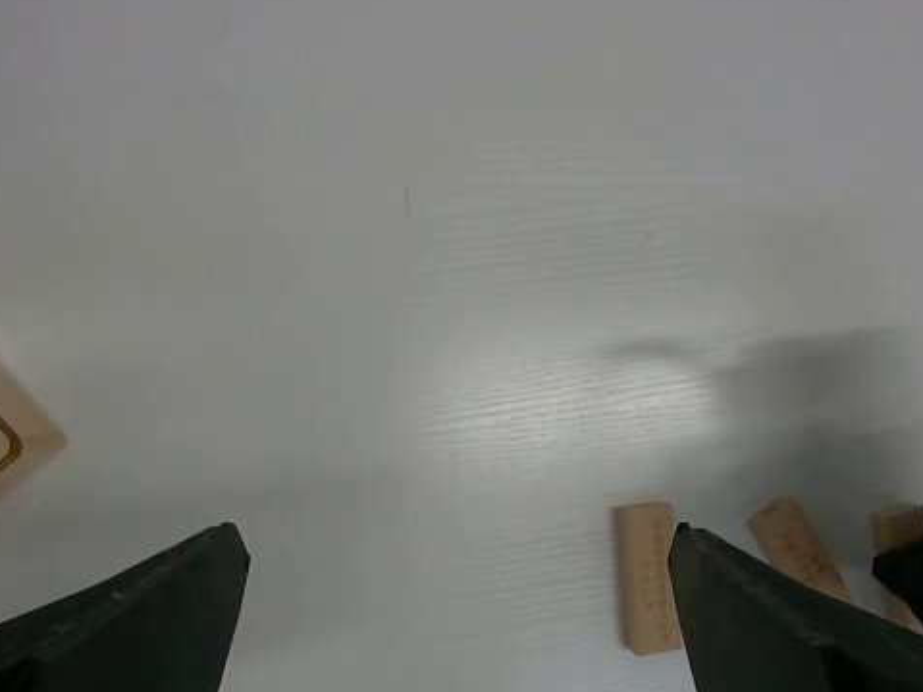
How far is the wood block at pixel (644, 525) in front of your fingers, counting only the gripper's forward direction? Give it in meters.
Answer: 0.13
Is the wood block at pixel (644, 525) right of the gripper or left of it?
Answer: right
